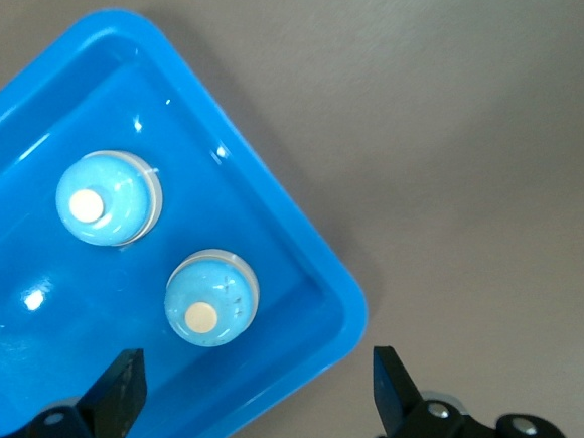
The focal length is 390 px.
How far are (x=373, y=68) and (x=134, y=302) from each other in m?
0.24

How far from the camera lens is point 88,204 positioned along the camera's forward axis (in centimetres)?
22.9

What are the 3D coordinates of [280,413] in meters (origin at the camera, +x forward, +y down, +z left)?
(0.304, 0.152, 0.009)

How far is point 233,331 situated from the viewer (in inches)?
10.02

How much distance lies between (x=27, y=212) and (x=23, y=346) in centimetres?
10.5

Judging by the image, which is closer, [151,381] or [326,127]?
[326,127]

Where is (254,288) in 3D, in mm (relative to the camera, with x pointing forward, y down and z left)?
(269, 48, 26)

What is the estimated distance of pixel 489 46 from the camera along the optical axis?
10.01 inches

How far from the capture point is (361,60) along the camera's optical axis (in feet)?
0.84

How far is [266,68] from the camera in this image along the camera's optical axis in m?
0.26

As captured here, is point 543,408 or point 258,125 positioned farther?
point 543,408

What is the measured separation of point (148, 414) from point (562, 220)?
337mm

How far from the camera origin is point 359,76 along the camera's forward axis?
10.15 inches

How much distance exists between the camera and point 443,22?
0.826ft

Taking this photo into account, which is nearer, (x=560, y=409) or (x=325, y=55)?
(x=325, y=55)

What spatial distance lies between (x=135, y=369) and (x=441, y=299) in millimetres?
221

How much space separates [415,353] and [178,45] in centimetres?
27.7

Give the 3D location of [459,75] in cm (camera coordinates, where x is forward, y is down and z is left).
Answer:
(25.8, -9.6, -11.1)

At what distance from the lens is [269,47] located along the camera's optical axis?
25.5 cm

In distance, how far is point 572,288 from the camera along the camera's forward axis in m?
0.28

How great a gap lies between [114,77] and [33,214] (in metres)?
0.12
